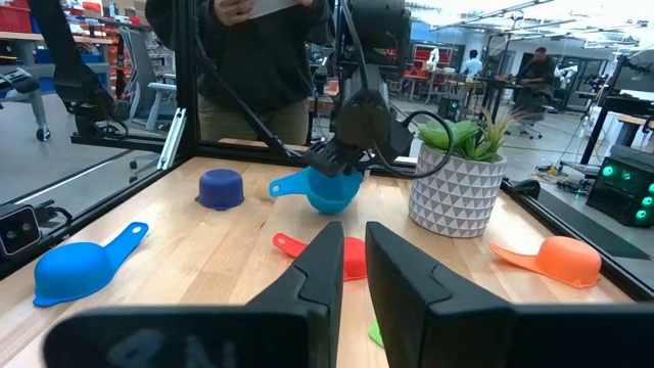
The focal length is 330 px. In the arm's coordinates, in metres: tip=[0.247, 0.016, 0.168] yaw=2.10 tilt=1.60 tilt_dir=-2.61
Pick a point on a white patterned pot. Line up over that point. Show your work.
White patterned pot: pixel (455, 194)
Spot straight below the gripper: below the image
Offset right in the image ≈ 0.186 m
Offset up in the image ≈ 0.362 m
Image right, in the arm's axes = (cos(yaw), sin(yaw)) = (cos(2.10), sin(2.10)) = (-0.505, 0.863)
Image up, in the arm's axes = (-sin(yaw), cos(yaw)) = (-0.863, -0.505)
Move = offset right * image right + offset up * image up = 0.186 * (-0.505, 0.863) + 0.362 * (-0.863, -0.505) = (-0.406, -0.022) m
Target = tip + move = (0.247, 0.016) + (-0.406, -0.022) = (-0.159, -0.006) m
Distance to move = sqrt((-0.406)^2 + (-0.022)^2) = 0.407 m
Already lined up (within 0.02 m)? 0.407 >= 0.02, so no
